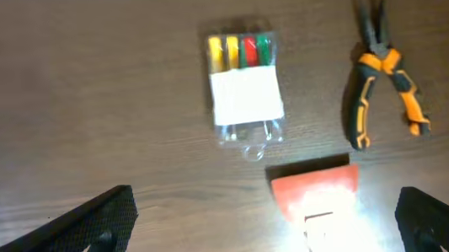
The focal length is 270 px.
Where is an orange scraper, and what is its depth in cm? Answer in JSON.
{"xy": [314, 193], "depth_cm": 30.2}
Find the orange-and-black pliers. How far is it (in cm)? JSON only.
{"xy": [380, 59], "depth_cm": 28.4}
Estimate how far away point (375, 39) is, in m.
0.283
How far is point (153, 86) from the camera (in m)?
0.279
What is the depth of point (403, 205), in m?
0.091
